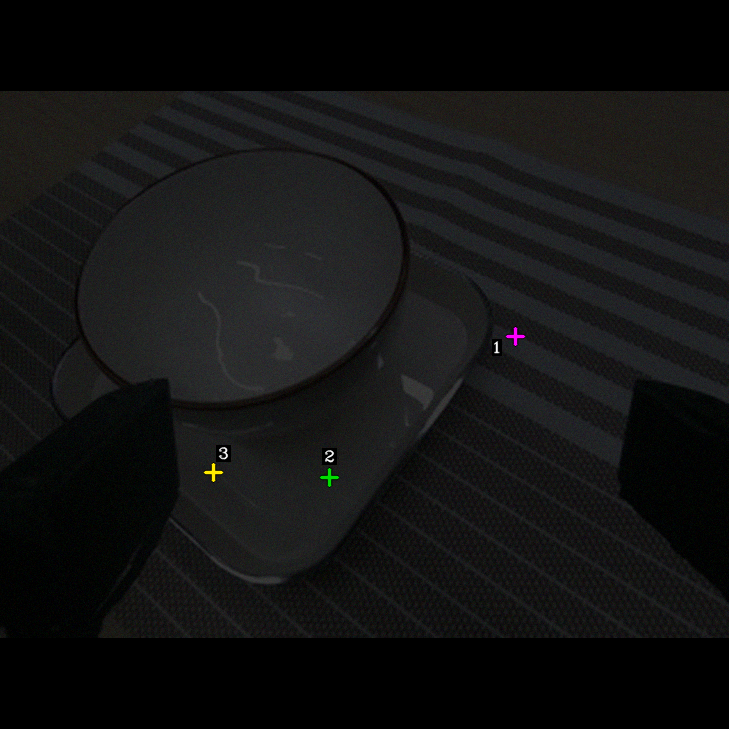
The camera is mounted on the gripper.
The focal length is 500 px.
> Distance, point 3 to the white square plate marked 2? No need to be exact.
~5cm
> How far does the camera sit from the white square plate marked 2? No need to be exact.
~19cm
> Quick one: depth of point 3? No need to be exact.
~20cm
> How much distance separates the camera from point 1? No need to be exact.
~22cm
